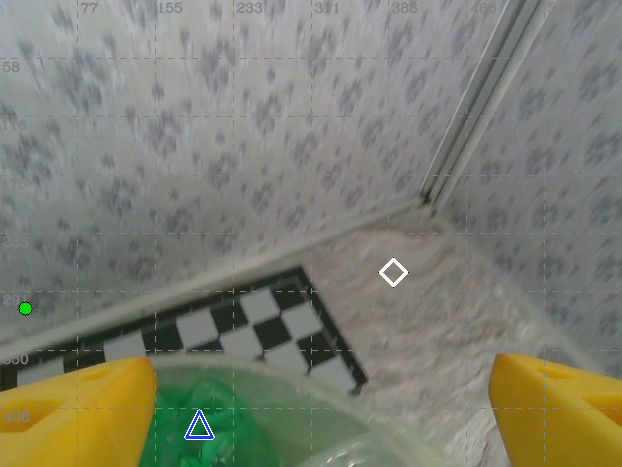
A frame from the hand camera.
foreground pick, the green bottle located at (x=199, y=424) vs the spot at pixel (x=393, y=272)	green bottle located at (x=199, y=424)
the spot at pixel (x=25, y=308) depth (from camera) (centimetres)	44.1
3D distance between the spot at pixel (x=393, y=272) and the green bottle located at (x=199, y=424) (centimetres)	47.5
